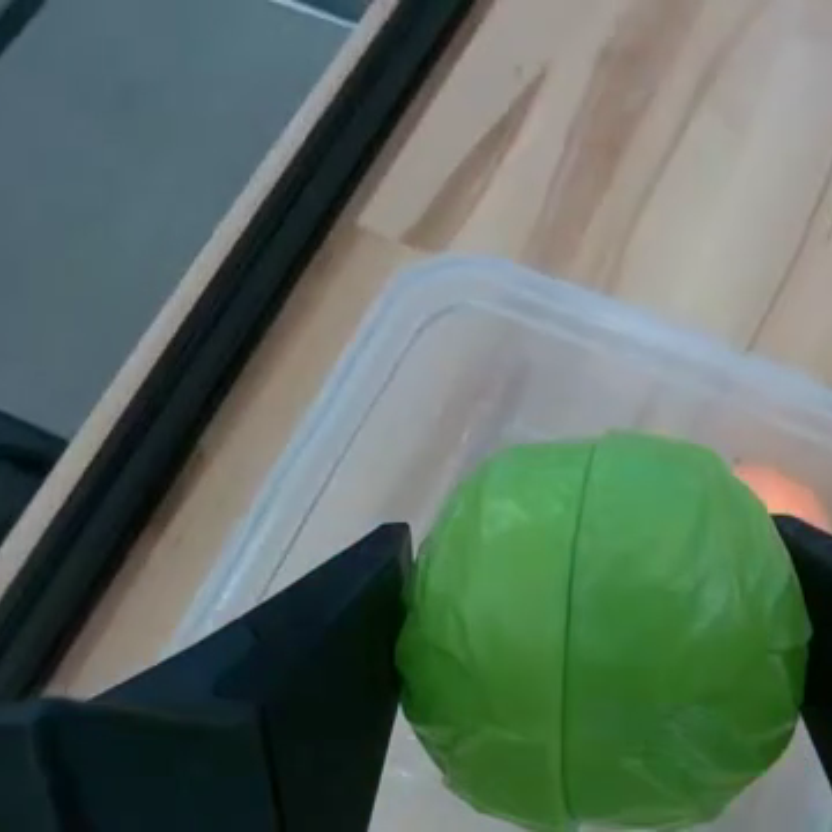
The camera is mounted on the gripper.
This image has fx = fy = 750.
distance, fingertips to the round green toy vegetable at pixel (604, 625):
3.3 centimeters
